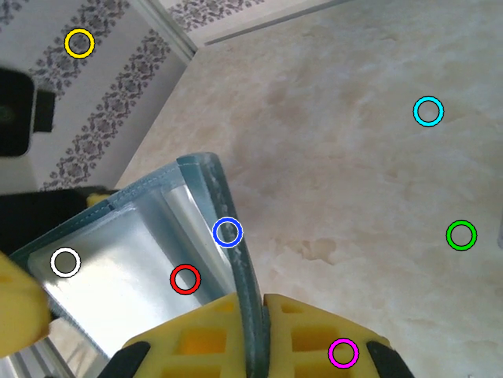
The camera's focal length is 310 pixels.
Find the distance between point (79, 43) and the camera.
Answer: 654 mm
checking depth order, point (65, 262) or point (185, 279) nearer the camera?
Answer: point (185, 279)
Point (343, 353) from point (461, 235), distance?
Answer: 254 mm
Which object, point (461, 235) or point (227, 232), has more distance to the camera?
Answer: point (461, 235)
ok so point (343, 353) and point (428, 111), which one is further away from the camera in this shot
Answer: point (428, 111)
